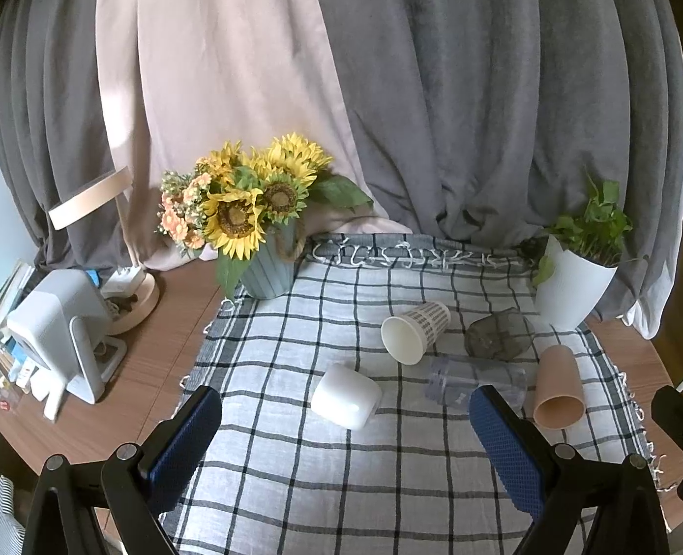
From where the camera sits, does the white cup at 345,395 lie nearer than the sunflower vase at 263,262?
Yes

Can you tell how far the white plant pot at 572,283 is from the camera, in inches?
15.1 in

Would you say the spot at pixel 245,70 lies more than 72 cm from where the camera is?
No

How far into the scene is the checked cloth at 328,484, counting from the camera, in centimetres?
27.9 cm

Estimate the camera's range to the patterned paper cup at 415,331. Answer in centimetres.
37.8 cm

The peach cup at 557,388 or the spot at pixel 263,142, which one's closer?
The peach cup at 557,388

